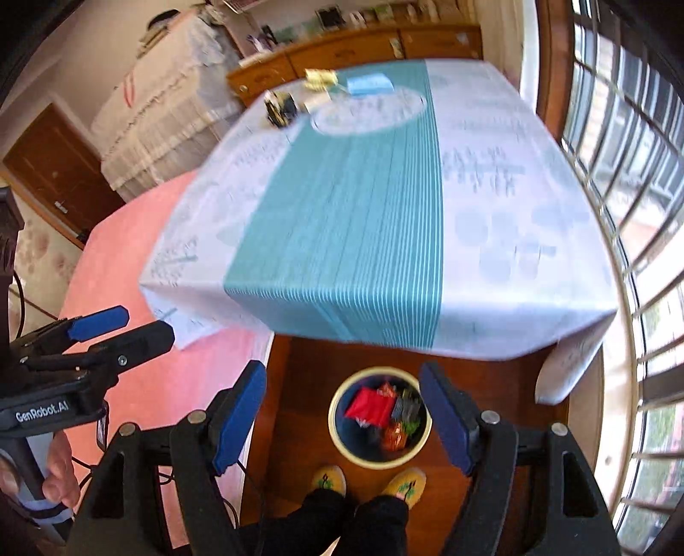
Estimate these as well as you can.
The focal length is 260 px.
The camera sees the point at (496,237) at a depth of 201 millimeters.
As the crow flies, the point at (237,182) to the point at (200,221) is 83 millimeters.
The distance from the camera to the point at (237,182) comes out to 362 millimeters.
